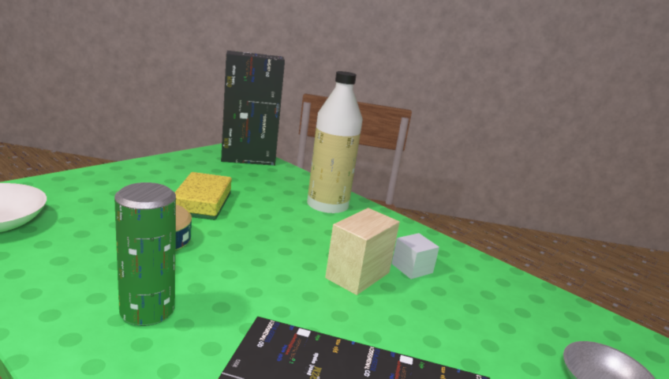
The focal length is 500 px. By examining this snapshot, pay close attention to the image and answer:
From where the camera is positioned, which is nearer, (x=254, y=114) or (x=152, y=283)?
(x=152, y=283)

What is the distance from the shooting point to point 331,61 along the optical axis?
2873 mm

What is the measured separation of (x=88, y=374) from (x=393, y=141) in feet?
5.319

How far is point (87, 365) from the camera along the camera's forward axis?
43.7 cm

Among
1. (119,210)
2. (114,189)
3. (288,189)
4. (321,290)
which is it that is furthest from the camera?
(288,189)

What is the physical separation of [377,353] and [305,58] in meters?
2.632

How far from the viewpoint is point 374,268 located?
1.971 feet

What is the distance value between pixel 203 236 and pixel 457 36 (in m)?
2.427

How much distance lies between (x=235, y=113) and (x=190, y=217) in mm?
301

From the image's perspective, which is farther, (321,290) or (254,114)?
(254,114)

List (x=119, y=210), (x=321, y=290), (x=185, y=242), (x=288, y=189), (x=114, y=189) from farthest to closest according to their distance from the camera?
(x=288, y=189) > (x=114, y=189) > (x=185, y=242) > (x=321, y=290) > (x=119, y=210)

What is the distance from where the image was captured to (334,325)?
1.743ft

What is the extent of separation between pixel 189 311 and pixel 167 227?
0.362ft

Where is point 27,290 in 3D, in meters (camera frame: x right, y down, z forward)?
(-0.317, 0.104, 0.517)

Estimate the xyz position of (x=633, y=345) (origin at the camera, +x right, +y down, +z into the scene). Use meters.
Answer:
(0.339, 0.177, 0.570)

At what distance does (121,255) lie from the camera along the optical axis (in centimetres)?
46.2

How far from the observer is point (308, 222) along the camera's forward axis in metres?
0.745

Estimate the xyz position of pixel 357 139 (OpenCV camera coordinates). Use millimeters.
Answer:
(35, -76, 757)

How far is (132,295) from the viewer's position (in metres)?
0.473

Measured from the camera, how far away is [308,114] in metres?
1.934

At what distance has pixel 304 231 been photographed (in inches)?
28.18

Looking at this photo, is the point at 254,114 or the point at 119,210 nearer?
the point at 119,210

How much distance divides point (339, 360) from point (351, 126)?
40.6 centimetres
